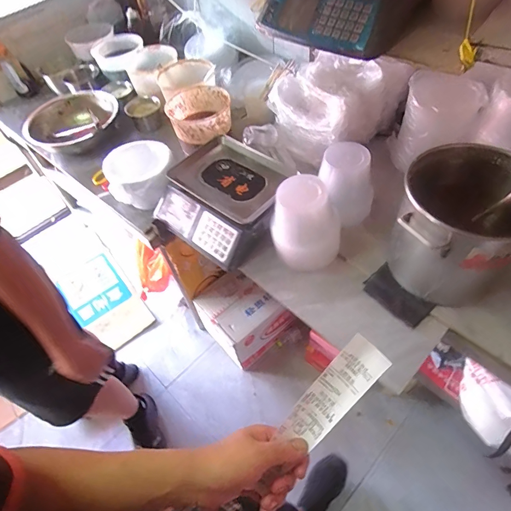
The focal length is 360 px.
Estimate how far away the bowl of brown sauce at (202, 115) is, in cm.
117.3
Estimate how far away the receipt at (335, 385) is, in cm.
44.8
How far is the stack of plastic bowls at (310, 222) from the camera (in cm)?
84.5
